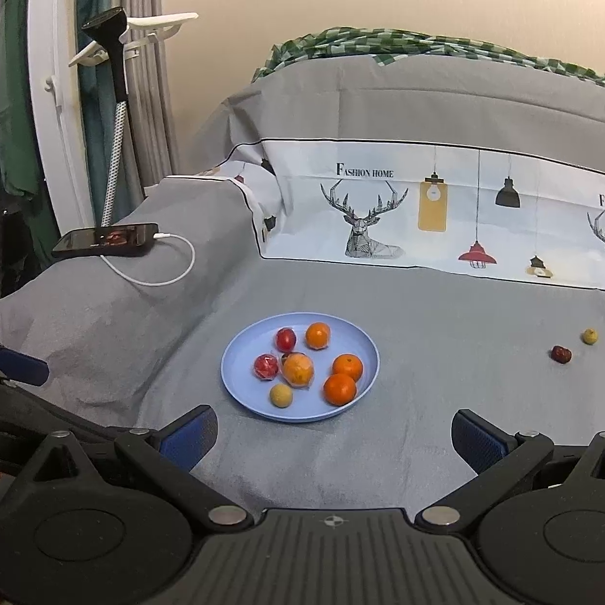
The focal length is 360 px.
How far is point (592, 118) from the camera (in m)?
0.575
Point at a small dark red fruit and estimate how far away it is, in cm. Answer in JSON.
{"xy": [562, 354], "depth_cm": 45.7}
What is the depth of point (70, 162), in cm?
85.1
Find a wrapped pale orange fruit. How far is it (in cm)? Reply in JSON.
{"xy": [297, 370], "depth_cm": 43.1}
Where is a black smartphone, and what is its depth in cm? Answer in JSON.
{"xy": [106, 240], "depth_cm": 42.4}
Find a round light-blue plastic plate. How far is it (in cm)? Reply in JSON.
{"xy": [242, 383], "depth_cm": 44.5}
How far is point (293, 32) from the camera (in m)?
0.768
